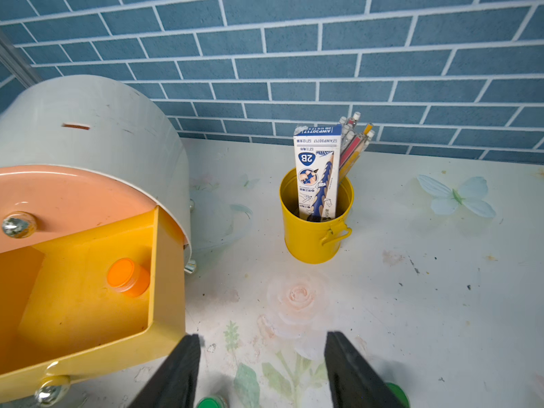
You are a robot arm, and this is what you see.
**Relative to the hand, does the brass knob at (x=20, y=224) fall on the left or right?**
Looks like left.

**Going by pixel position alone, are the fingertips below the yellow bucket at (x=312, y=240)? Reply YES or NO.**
YES.

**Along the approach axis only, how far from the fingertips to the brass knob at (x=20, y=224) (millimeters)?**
Still 115 millimeters.

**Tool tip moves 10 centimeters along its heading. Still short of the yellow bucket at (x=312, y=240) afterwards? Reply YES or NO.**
YES

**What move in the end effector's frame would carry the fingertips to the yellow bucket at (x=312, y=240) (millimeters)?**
You'd move 75 millimeters right, 84 millimeters down and 201 millimeters forward.

